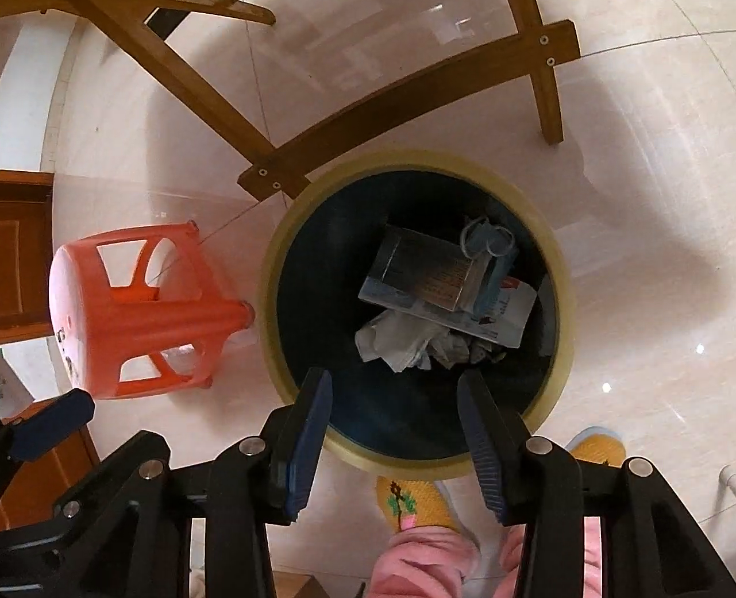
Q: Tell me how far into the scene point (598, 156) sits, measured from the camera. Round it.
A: About 37 cm.
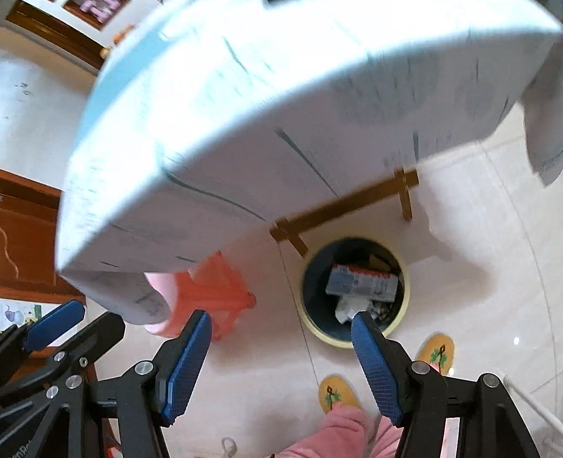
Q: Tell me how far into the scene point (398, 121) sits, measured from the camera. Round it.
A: About 18 cm.
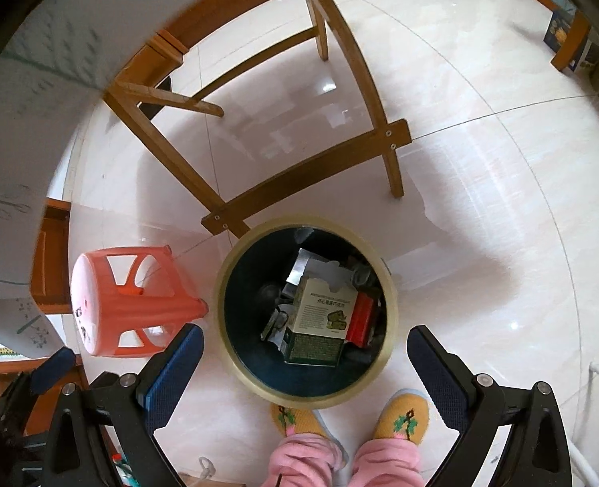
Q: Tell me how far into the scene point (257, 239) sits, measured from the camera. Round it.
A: About 33 cm.
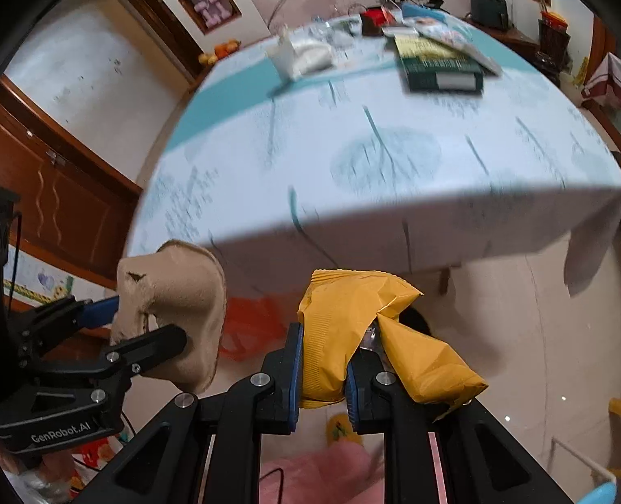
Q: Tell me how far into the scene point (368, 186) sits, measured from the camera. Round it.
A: About 19 cm.
